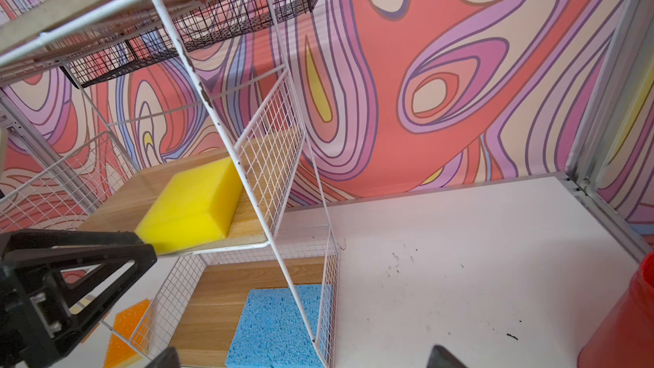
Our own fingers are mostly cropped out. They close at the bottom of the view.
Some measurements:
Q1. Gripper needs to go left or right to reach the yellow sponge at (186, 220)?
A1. Confirmed: left.

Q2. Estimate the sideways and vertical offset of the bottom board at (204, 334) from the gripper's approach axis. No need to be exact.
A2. The gripper should go 16 centimeters left and 29 centimeters down.

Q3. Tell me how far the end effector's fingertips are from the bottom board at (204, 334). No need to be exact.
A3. Close to 42 centimeters.

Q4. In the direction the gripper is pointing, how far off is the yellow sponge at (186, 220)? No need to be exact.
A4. The yellow sponge at (186, 220): 12 centimeters.

